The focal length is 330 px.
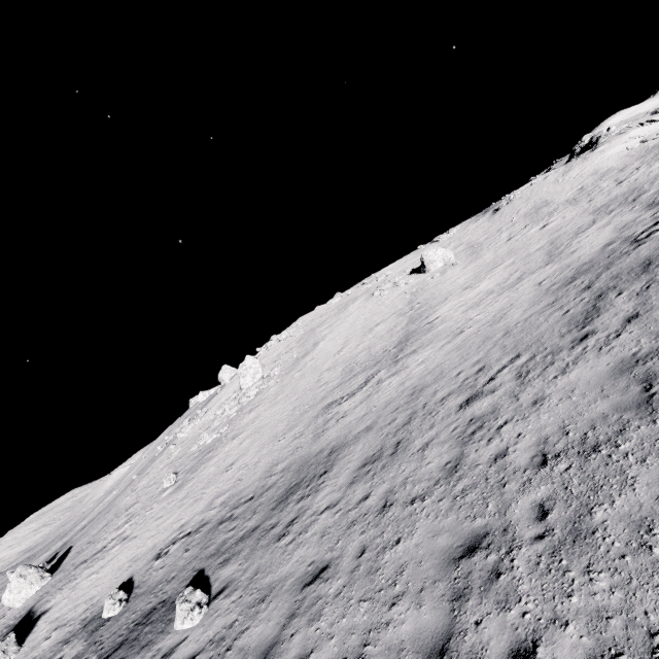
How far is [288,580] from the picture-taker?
8.55 m

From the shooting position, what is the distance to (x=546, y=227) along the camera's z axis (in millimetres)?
25859

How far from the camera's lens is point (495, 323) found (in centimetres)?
1565

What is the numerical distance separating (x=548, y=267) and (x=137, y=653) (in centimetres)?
2372

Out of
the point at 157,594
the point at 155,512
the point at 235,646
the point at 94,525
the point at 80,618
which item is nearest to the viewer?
the point at 235,646

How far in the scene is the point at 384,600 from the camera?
6203 mm

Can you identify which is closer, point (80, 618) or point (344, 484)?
point (344, 484)

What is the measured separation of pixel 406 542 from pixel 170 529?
16864 millimetres

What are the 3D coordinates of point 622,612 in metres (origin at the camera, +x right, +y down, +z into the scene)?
(3.52, 3.40, 3.96)

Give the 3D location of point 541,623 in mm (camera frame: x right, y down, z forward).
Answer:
(2807, 3900, 4371)

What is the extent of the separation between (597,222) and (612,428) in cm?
1880

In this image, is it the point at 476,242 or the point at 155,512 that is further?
the point at 476,242

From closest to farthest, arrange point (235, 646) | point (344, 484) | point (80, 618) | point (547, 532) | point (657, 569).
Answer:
point (657, 569) < point (547, 532) < point (235, 646) < point (344, 484) < point (80, 618)

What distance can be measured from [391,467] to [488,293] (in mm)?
14567

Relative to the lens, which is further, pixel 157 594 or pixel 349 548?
pixel 157 594

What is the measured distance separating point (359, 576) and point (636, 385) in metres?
7.20

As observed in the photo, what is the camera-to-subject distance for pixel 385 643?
215 inches

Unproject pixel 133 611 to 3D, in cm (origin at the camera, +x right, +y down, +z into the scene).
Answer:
(-756, 1086, 1270)

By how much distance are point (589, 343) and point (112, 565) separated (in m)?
25.8

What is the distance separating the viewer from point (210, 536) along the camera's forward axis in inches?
569

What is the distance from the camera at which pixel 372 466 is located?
1112 centimetres

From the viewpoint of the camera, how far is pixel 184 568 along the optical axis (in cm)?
1323

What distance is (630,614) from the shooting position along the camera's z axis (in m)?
3.90
